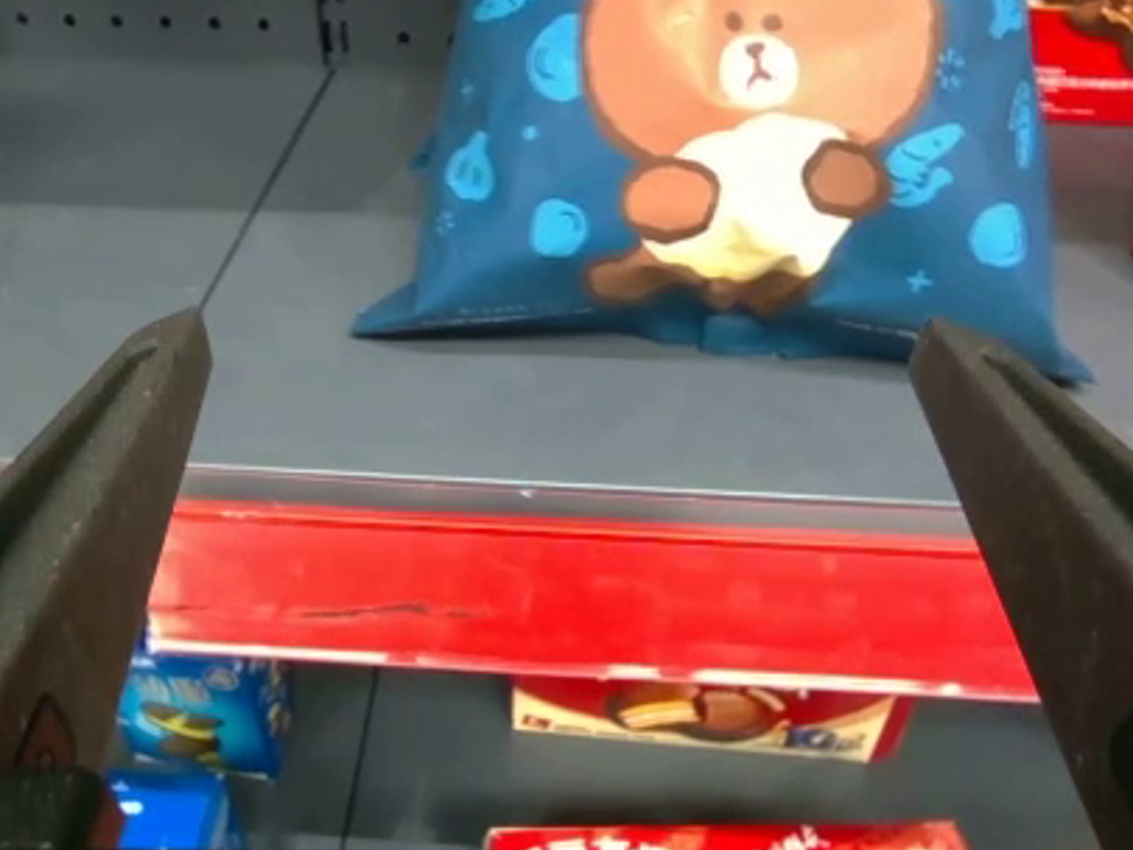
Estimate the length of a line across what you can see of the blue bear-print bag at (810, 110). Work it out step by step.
Physical span ≈ 16.5 cm
Edges: (444, 87), (1042, 125)
Span in pixels = √((1042 - 444)² + (125 - 87)²) = 599 px
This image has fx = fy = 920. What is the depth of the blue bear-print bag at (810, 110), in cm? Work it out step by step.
Distance = focal length × physical span / span in pixels = 920 × 16.5 / 599 = 25.3 cm
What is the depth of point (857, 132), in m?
0.232
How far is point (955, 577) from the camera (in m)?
0.226
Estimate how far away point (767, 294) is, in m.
0.251
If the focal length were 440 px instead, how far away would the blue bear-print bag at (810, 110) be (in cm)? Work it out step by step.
Distance = focal length × physical span / span in pixels = 440 × 16.5 / 599 = 12.1 cm
